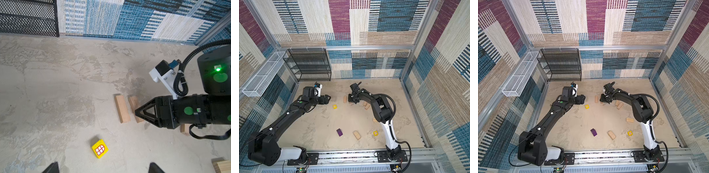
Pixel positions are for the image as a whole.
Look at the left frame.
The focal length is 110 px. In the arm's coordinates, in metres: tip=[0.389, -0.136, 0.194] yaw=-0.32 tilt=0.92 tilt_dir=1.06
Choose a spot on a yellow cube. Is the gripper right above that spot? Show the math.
Yellow cube: at (99, 149)
Where the gripper would land: (83, 152)
Gap right in the image: about 0.035 m
Gap up in the image: about 0.006 m
Image right, in the arm's axes = (cos(yaw), sin(yaw)) = (cos(-0.32), sin(-0.32)) = (0.949, -0.315)
Image up, in the arm's axes = (-sin(yaw), cos(yaw)) = (0.315, 0.949)
Move = gap right * image right + gap up * image up = 0.035 * (0.949, -0.315) + 0.006 * (0.315, 0.949) = (0.035, -0.005) m
Target = tip + move = (0.389, -0.136) + (0.035, -0.005) = (0.424, -0.141) m
Length of the move = sqrt(0.035^2 + (-0.005)^2) = 0.035 m
Lined up (within 0.02 m)? 0.035 >= 0.02, so no
